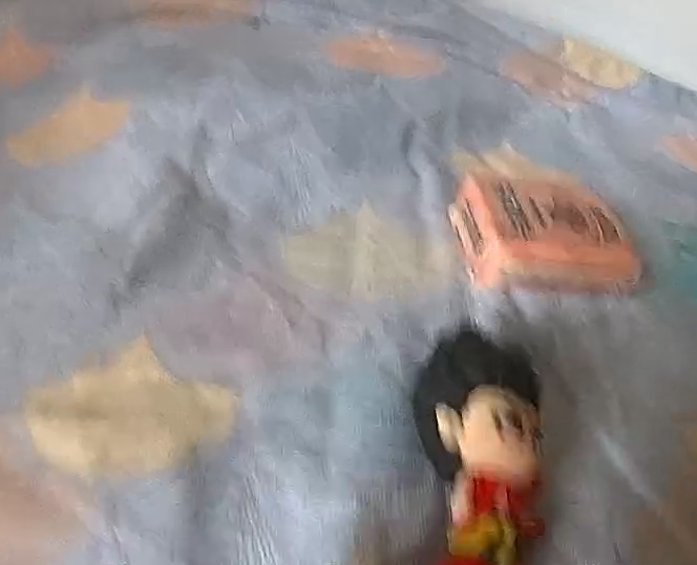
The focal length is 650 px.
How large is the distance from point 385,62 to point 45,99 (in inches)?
5.94

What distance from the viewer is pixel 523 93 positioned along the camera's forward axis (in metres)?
0.313

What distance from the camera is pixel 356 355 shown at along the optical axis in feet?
0.577

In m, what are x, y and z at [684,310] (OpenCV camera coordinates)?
(0.122, 0.007, 0.215)

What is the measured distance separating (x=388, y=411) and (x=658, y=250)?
14.5cm

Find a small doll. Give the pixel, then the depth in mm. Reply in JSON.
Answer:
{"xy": [483, 477], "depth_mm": 129}

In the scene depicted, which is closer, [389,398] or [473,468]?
[473,468]

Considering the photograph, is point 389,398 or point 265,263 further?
point 265,263

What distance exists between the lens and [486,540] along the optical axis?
124 millimetres

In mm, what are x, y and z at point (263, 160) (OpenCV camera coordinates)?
(-31, -44, 227)

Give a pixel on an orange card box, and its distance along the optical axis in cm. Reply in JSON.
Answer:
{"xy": [546, 230], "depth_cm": 20.2}

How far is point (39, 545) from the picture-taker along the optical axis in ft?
0.405

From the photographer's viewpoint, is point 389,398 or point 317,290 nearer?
point 389,398

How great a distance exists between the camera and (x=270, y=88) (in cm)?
25.2

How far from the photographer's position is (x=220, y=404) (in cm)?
15.8

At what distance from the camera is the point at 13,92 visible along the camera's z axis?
10.27 inches

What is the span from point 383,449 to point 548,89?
24.5 centimetres

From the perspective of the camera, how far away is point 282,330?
0.587 feet

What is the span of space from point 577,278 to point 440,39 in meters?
0.164
